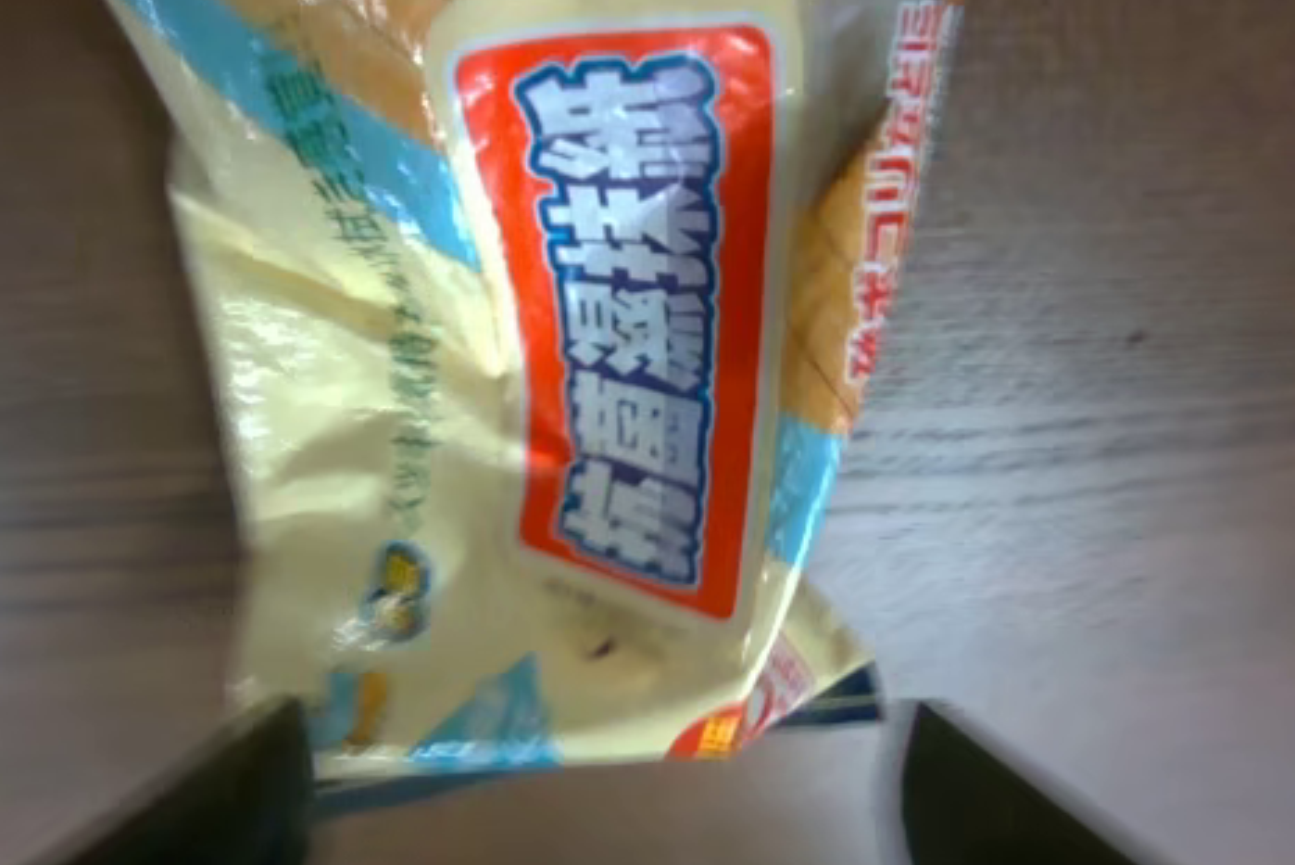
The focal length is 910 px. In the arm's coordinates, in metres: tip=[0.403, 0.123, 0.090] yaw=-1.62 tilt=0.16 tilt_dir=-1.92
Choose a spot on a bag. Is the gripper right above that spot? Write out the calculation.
Bag: at (557, 126)
Going straight down, the gripper lands at: (527, 365)
Gap right in the image: about 0.002 m
Gap up in the image: about 0.053 m
Image right, in the arm's axes = (cos(yaw), sin(yaw)) = (cos(-1.62), sin(-1.62)) = (-0.049, -0.999)
Image up, in the arm's axes = (-sin(yaw), cos(yaw)) = (0.999, -0.049)
Move = gap right * image right + gap up * image up = 0.002 * (-0.049, -0.999) + 0.053 * (0.999, -0.049) = (0.053, -0.005) m
Goal = tip + move = (0.403, 0.123) + (0.053, -0.005) = (0.456, 0.118) m
Length of the move = sqrt(0.053^2 + (-0.005)^2) = 0.053 m
Lined up (within 0.02 m)? 0.053 >= 0.02, so no
